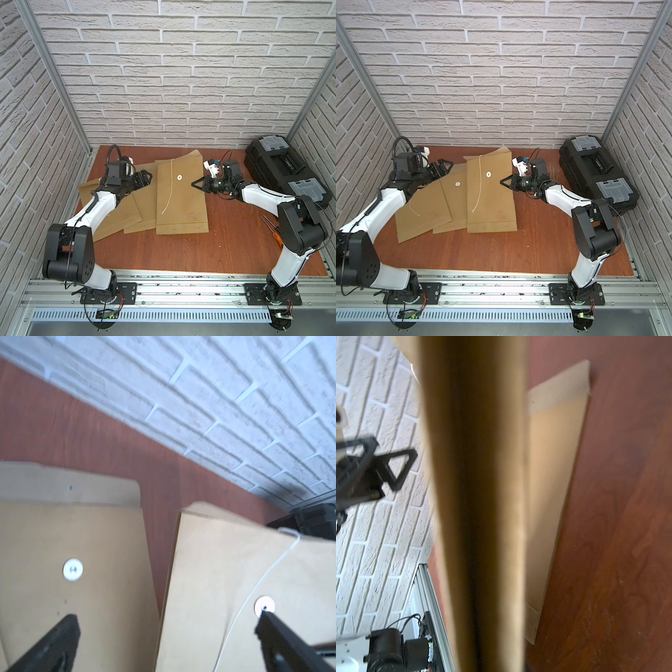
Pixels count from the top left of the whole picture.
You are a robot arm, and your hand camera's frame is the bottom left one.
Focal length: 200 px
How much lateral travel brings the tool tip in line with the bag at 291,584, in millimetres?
127 millimetres right, approximately.
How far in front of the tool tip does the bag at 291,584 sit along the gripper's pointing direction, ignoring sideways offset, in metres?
About 0.091 metres, forward only.
